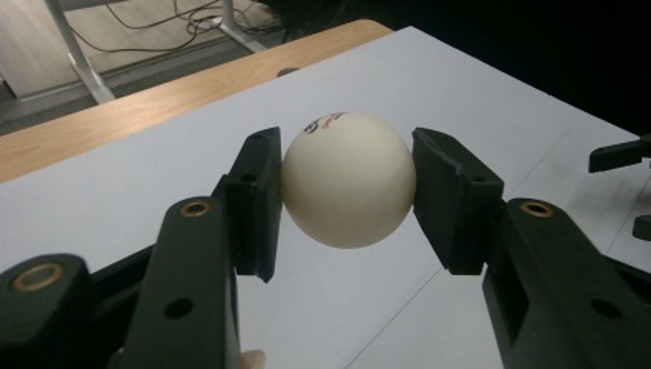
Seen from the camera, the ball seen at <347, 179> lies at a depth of 95 mm.
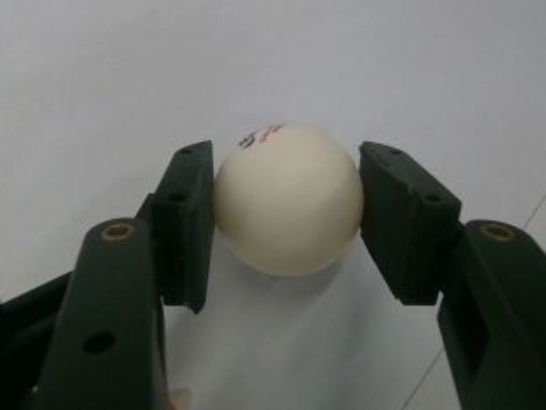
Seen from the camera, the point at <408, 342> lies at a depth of 113 mm.
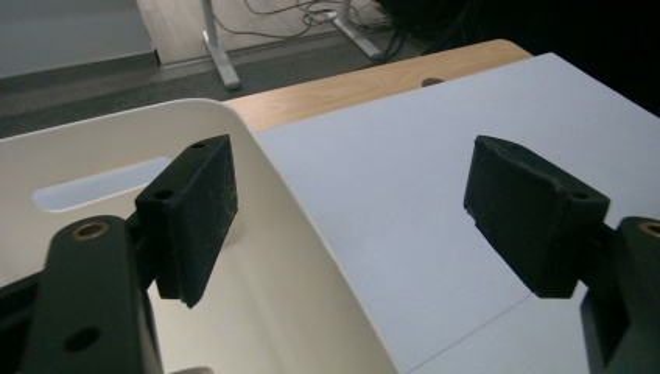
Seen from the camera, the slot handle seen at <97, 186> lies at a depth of 338 mm.
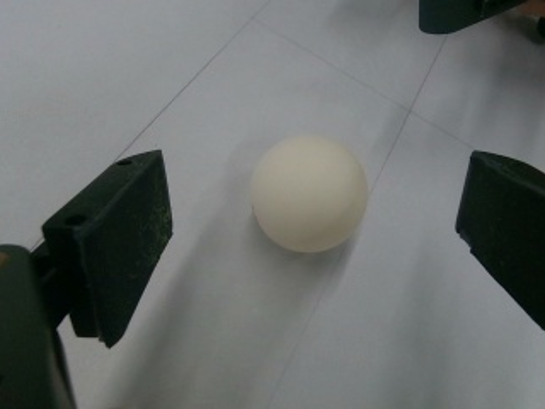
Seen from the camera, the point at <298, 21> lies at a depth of 195 mm.
